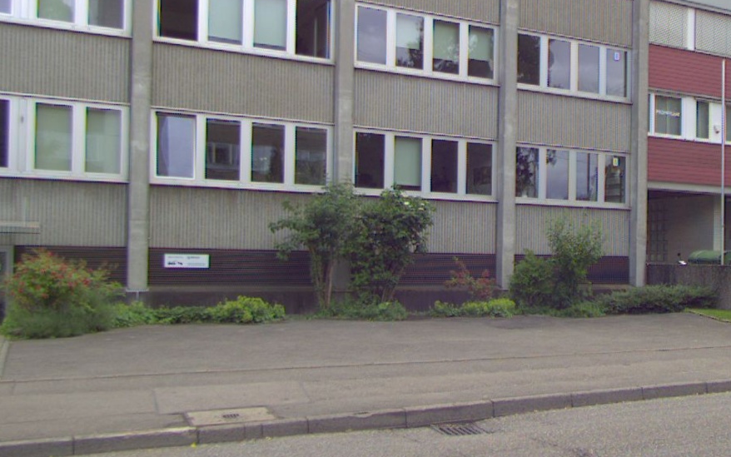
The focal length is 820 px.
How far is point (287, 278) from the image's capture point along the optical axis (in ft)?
70.2

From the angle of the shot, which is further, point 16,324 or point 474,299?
point 474,299

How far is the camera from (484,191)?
23.4m

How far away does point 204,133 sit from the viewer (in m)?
25.5

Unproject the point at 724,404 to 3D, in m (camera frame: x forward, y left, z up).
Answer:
(8.45, -3.90, -1.85)

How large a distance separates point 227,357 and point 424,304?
11.9 metres

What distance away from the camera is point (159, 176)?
20.3 metres

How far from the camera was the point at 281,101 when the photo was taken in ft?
70.1

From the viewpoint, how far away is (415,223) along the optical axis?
2016 centimetres

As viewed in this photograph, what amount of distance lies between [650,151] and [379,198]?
11.5m

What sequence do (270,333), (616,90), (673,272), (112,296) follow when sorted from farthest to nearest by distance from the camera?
(616,90)
(673,272)
(112,296)
(270,333)

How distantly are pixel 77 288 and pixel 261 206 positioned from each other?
22.6 feet

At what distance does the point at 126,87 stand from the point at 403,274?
8.17 meters

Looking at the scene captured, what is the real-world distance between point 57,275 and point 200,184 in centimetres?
665

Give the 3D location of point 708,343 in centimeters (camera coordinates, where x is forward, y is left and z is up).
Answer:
(1192, -526, -169)

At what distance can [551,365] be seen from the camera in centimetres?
1022

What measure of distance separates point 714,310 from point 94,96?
15.3 meters

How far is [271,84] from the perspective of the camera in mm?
21281

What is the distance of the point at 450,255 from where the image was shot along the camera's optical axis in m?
23.0

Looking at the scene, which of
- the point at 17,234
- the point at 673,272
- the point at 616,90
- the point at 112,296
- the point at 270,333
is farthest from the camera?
the point at 616,90

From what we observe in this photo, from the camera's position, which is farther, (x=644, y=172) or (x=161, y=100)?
(x=644, y=172)

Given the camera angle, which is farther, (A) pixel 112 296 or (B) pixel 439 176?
(B) pixel 439 176

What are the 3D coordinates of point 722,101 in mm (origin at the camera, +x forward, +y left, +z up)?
(28200, -12890, 4421)
